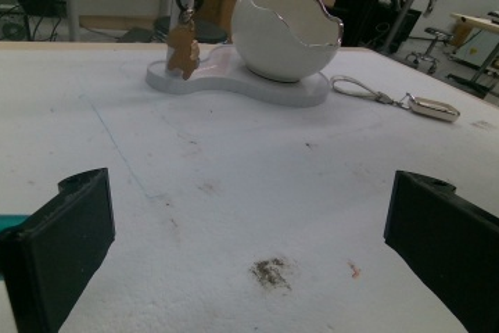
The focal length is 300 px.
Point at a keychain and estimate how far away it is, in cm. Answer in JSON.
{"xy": [180, 40], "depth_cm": 28.1}
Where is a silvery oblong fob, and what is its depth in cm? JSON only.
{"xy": [430, 107], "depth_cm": 41.8}
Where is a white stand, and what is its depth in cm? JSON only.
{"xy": [222, 72], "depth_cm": 35.2}
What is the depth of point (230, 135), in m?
0.276
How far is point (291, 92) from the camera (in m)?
0.353
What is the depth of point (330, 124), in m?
0.340
